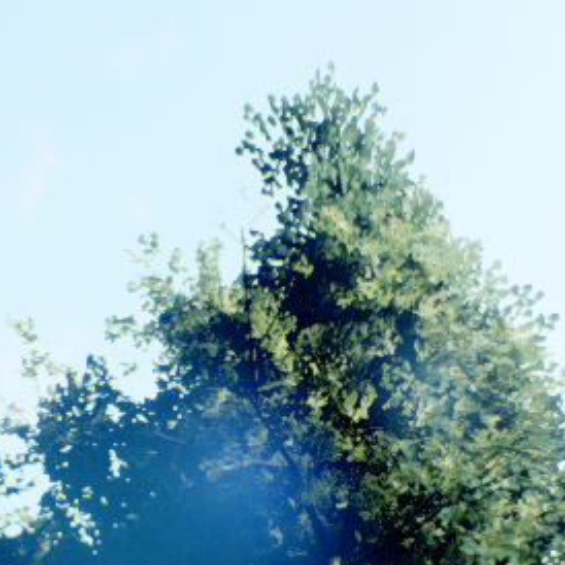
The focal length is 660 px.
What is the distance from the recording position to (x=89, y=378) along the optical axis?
24.8 m

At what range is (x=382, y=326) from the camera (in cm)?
1793

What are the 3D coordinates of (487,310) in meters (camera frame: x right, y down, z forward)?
(12.00, 1.83, 37.83)

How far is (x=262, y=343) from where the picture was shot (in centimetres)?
1726

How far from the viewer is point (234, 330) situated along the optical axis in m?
26.4

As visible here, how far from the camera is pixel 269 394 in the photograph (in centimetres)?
2402

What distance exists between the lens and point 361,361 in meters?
15.6

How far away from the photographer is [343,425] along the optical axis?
1661cm

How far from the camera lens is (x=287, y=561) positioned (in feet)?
71.5

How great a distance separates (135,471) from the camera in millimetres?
21343
